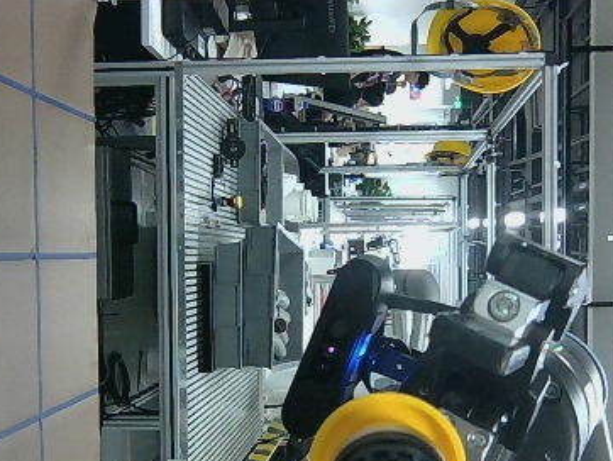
<question>Point (529, 416) is how far from the camera, in m?</question>
<answer>0.28 m</answer>
<question>Point (85, 449) is how far from the camera, in m?</question>
<answer>1.34 m</answer>
<question>Point (71, 75) is how far from the camera, in m?</question>
<answer>1.33 m</answer>
<question>Point (176, 295) is how far from the camera, in m?</question>
<answer>2.02 m</answer>
